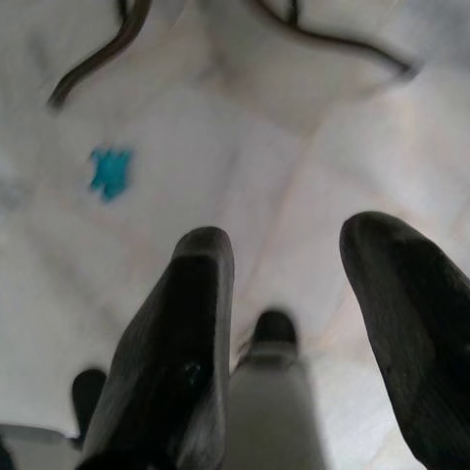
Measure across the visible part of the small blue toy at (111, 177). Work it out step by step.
Actual span ≈ 9.1 cm
Endpoints: (111, 148), (111, 200)
Span in pixels = 200 - 148 = 52 px
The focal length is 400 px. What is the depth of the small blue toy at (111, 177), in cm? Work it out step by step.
Distance = focal length × actual span / span in pixels = 400 × 9.1 / 52 = 70.0 cm
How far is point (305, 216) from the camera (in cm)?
65.3
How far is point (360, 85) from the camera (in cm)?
67.5
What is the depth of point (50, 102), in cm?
74.6
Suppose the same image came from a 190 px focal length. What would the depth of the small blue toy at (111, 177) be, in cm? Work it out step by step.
Distance = focal length × actual span / span in pixels = 190 × 9.1 / 52 = 33.2 cm
